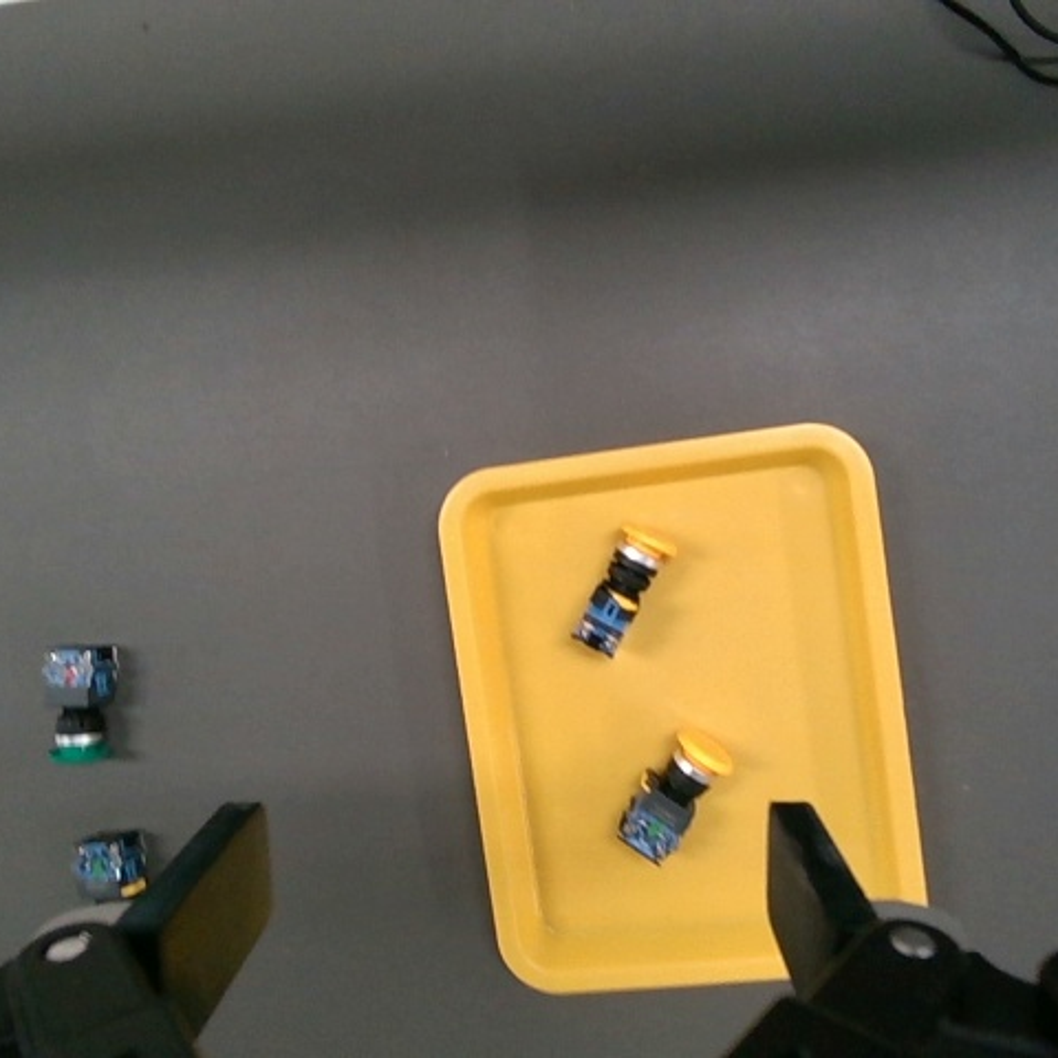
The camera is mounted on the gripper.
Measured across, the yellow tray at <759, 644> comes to 26 cm.
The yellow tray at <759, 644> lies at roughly 54 cm from the camera.
